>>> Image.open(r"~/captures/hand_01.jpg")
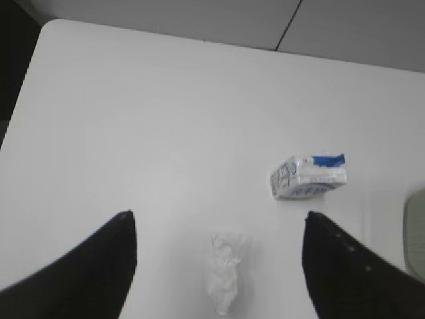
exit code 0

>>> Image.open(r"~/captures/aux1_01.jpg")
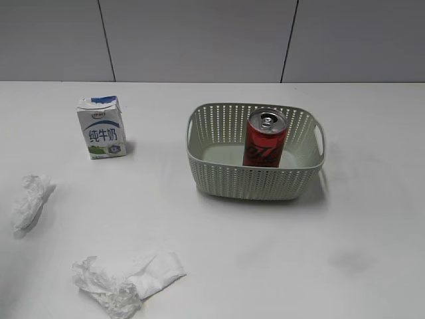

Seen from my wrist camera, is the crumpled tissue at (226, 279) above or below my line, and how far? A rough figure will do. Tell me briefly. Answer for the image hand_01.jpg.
9 inches down in the tool frame.
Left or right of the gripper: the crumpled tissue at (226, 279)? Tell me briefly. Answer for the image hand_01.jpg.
Right, as far as I can tell.
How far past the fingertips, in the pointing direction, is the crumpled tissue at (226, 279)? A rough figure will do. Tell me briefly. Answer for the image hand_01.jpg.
That'd be 9 inches.
